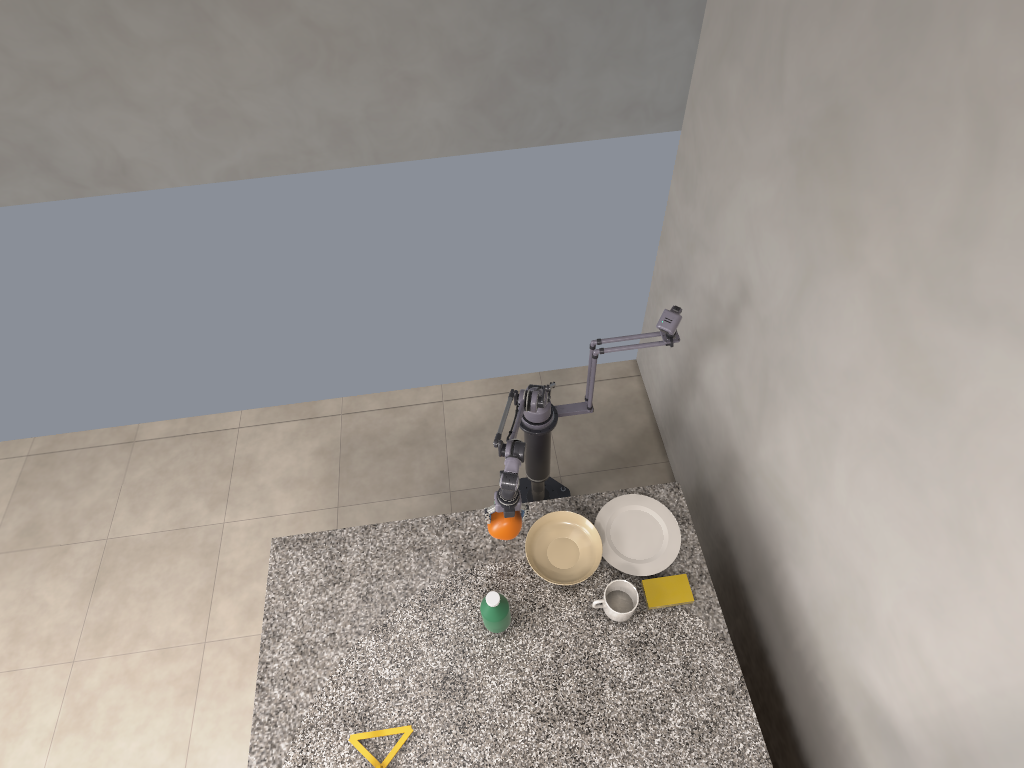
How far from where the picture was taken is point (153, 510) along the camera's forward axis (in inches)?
129.53

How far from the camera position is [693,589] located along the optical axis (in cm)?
202.4

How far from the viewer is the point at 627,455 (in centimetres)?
337.3

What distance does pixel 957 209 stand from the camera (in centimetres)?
118.1

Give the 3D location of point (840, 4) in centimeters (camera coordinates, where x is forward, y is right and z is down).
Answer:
(144.3, 77.4, -89.4)

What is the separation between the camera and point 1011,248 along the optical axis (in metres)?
1.075

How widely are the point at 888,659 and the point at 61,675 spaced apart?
131.50 inches

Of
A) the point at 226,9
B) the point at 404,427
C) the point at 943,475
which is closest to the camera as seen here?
the point at 943,475

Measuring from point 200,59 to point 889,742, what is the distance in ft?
17.138

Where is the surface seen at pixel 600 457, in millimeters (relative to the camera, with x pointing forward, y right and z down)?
(3373, 487, 405)

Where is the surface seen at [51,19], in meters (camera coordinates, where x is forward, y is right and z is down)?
(3.954, -2.971, -2.352)

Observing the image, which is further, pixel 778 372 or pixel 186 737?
pixel 186 737

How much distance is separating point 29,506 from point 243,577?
1351 millimetres

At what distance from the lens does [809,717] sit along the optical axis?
6.813 feet

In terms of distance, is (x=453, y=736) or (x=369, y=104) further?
(x=369, y=104)

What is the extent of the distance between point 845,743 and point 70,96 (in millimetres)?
5754

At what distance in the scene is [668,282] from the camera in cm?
296.0

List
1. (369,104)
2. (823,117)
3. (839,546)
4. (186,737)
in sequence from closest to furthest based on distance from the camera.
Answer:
1. (823,117)
2. (839,546)
3. (186,737)
4. (369,104)

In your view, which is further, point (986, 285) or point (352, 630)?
point (352, 630)

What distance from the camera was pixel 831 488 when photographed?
1.755 metres

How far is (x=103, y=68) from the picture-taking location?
4.226 metres

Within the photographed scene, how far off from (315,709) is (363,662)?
0.183m

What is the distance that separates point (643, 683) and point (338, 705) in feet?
3.048
